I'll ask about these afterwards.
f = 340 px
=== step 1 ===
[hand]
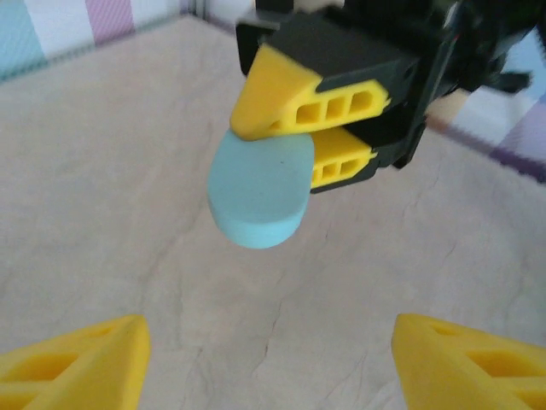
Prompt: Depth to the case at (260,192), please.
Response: 0.123 m

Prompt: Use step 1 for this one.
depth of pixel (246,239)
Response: 0.127 m

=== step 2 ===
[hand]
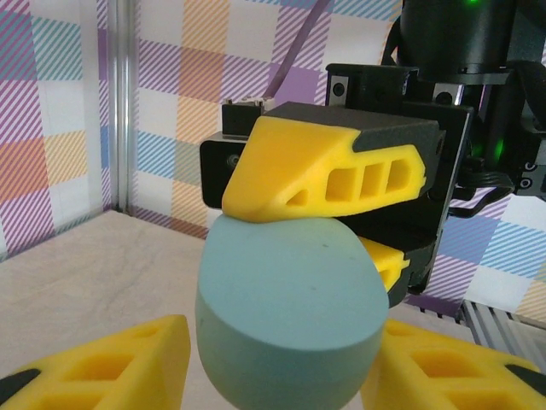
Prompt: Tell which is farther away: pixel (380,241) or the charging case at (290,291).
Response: Pixel (380,241)

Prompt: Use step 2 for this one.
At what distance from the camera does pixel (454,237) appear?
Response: 0.585 m

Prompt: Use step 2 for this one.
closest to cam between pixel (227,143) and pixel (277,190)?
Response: Pixel (277,190)

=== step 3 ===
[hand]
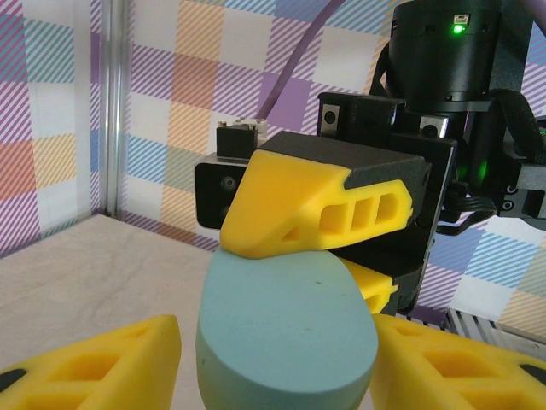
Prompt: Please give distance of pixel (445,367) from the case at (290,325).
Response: 0.033 m

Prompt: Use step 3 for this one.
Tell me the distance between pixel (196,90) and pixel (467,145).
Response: 0.530 m

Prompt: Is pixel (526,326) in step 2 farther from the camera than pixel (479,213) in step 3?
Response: Yes

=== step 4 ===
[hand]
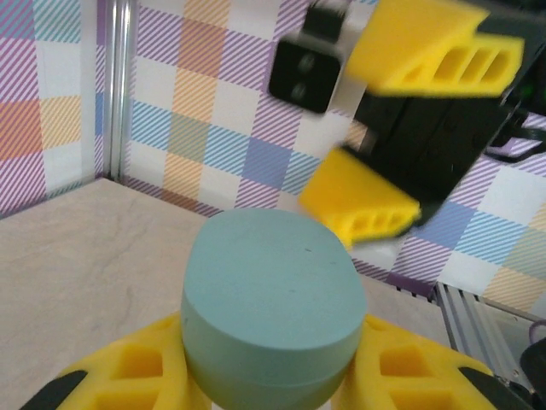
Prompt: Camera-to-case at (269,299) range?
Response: 0.063 m

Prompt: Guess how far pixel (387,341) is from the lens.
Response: 0.069 m

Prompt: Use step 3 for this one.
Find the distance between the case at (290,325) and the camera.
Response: 0.069 m

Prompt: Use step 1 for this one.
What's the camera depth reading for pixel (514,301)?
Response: 0.356 m

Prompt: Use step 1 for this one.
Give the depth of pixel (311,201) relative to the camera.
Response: 0.396 m

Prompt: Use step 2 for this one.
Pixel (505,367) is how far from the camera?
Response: 0.062 m

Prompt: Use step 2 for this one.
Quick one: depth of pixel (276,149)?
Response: 0.094 m

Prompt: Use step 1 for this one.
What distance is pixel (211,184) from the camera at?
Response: 0.125 m

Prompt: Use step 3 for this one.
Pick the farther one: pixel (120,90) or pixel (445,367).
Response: Pixel (120,90)

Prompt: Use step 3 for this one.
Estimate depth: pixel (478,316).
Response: 0.618 m

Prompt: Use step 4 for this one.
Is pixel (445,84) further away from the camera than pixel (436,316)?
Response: No

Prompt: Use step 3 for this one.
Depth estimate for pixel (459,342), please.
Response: 0.071 m

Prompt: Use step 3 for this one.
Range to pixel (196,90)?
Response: 0.635 m

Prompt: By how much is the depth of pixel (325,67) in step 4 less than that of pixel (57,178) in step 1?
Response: 0.158 m

